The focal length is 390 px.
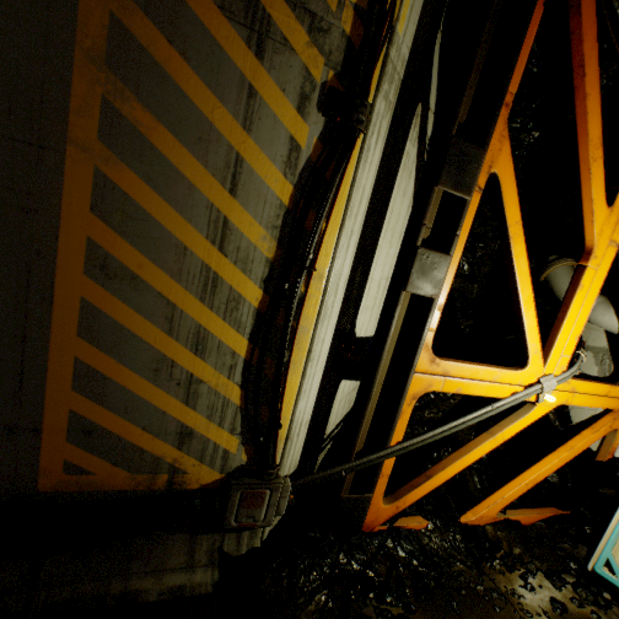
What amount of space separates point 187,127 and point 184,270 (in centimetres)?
106

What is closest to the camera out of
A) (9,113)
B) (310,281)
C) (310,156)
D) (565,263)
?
(9,113)

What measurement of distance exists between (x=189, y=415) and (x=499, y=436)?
13.4 feet

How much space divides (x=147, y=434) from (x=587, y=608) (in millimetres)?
5817

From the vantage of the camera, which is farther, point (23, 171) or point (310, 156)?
point (310, 156)

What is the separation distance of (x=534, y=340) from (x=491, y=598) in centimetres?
324

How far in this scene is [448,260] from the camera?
406cm

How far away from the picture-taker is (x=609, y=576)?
478cm

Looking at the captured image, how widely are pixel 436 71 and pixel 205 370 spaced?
4194mm

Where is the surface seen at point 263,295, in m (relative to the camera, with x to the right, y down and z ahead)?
(-0.40, -0.11, 3.60)

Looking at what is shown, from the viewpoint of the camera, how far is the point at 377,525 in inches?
190

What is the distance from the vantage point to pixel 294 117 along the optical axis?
3313 millimetres

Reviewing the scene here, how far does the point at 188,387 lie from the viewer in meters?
3.60

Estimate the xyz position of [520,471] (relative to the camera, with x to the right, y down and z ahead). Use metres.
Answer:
(3.82, 2.93, 6.62)

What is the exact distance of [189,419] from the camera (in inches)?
145

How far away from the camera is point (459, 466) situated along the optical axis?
16.5 ft

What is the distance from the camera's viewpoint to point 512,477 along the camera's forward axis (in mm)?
6501

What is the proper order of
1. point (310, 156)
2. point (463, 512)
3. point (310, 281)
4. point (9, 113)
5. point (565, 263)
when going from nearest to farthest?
point (9, 113)
point (310, 156)
point (310, 281)
point (463, 512)
point (565, 263)

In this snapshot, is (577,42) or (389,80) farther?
(577,42)

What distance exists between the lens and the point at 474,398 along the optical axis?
268 inches

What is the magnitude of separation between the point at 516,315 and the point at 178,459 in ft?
13.8

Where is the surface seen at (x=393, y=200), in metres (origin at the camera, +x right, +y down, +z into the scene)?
(1.01, -1.26, 4.72)

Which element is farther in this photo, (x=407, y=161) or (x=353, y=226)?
(x=407, y=161)
